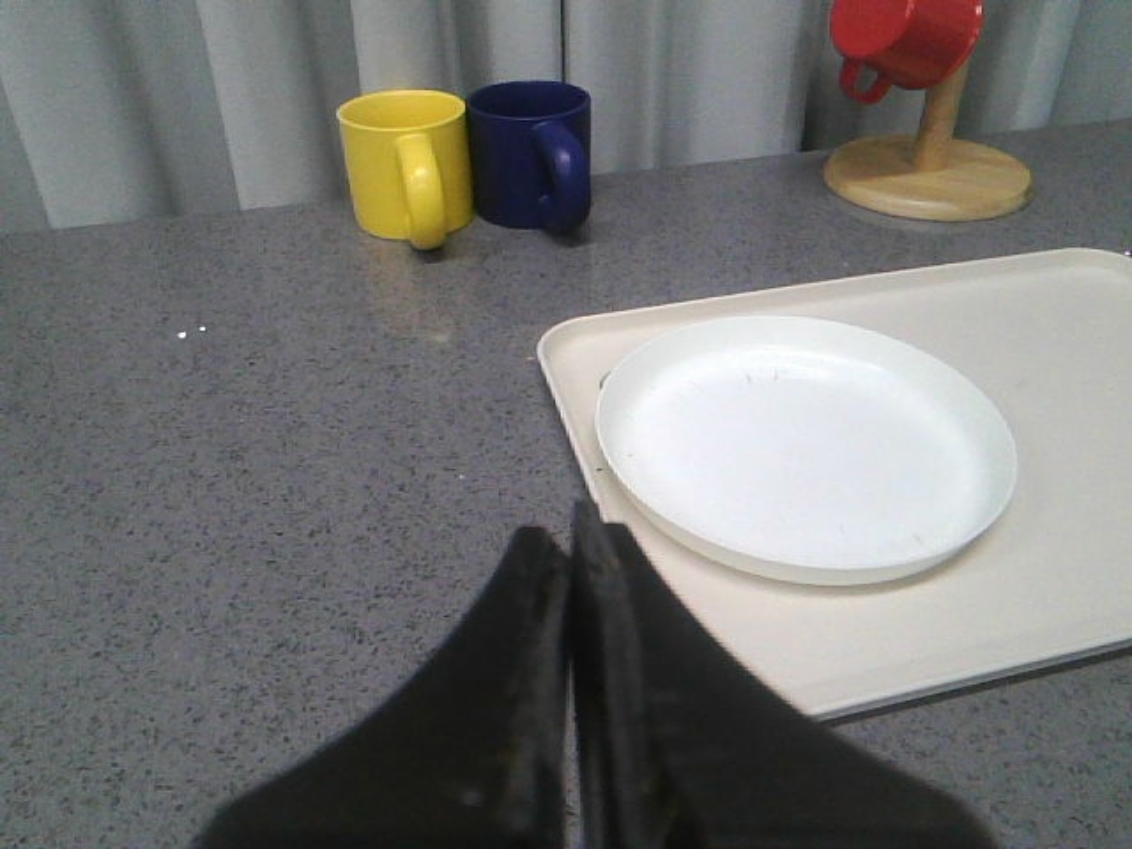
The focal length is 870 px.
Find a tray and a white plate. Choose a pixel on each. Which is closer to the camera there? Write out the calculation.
Tray: pixel (1035, 326), depth: about 49.3 cm
White plate: pixel (803, 450), depth: about 40.7 cm
Compare the depths: 40.7 < 49.3
Closer: white plate
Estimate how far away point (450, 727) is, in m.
0.070
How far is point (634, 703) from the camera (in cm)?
7.6
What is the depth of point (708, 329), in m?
0.469
